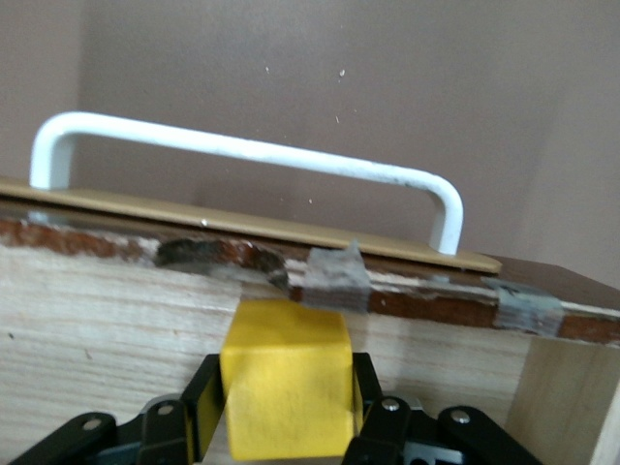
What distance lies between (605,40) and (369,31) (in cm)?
17.3

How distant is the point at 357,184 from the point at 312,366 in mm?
180

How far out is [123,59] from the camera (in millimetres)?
265

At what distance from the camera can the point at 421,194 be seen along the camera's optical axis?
29.4cm

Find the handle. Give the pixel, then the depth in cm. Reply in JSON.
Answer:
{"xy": [242, 150], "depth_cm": 13.8}

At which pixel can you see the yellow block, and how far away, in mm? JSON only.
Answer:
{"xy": [285, 373], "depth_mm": 138}

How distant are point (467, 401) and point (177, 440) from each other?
154 mm

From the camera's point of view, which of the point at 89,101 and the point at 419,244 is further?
the point at 89,101

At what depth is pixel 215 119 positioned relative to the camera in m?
0.277

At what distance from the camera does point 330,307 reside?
0.109 meters

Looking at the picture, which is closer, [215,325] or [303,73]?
[215,325]

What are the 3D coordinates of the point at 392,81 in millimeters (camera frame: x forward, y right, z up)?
(274, 59, 112)

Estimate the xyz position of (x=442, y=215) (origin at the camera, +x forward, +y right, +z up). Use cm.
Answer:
(14.5, 5.0, 0.7)

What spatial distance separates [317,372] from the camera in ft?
0.451

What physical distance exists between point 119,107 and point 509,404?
314 millimetres

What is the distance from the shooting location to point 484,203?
297 mm

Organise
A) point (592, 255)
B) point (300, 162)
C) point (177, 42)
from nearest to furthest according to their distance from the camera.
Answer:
point (300, 162), point (177, 42), point (592, 255)

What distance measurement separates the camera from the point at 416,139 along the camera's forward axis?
0.284 m

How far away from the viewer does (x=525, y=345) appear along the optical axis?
187 millimetres
